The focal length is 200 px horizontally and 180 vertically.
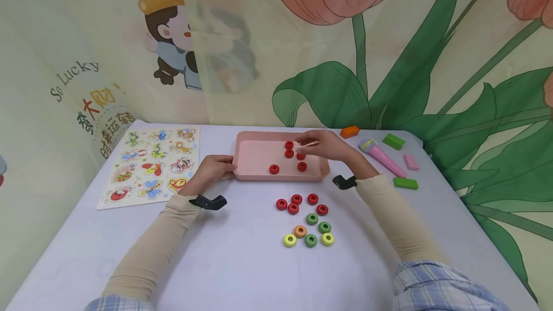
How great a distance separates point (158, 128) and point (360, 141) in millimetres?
681

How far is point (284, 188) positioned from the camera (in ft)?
1.839

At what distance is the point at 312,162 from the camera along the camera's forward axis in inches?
24.57

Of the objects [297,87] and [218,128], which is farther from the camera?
[218,128]

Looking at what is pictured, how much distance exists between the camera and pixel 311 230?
0.484 meters

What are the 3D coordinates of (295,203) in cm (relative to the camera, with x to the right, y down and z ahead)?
(4.5, 13.2, 51.3)

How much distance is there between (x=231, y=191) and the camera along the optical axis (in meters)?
0.538

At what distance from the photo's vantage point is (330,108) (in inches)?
26.92

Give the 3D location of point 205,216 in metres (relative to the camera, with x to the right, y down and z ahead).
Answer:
(-0.173, 0.160, 0.487)

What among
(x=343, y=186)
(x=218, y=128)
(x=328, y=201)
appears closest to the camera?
(x=343, y=186)

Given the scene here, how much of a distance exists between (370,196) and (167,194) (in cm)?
47.3

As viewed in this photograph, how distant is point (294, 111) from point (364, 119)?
256 mm

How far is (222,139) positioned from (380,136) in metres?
0.554

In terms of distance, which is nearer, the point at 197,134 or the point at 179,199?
the point at 179,199

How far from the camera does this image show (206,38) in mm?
485

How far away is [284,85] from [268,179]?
0.315 metres

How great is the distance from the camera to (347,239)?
0.477 m

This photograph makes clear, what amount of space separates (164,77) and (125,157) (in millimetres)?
273

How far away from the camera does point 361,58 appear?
1.802ft

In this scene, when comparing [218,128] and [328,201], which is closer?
[328,201]

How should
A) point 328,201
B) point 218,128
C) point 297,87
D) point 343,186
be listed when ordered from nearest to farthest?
point 343,186, point 328,201, point 297,87, point 218,128

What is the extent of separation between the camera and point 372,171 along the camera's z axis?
1.393ft

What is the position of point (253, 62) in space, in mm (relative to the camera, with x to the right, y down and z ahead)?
(-65, -276, 543)
